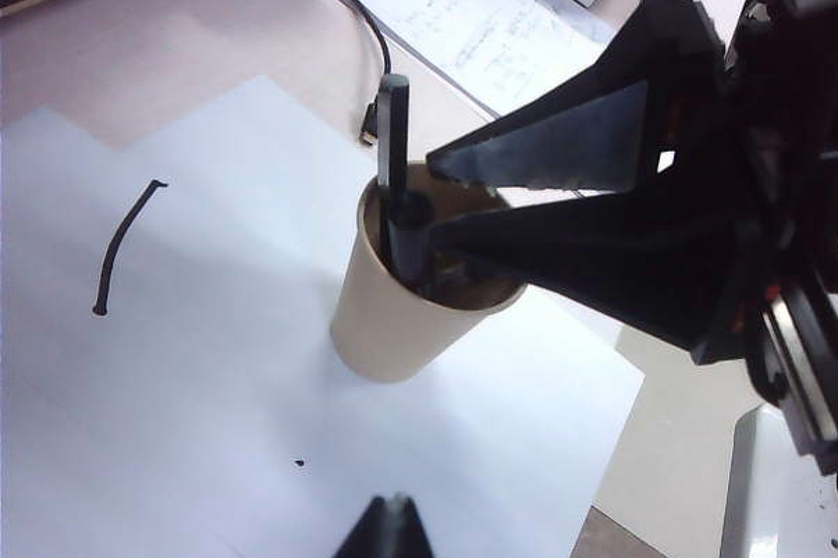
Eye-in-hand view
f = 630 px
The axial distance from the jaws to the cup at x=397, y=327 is six inches.
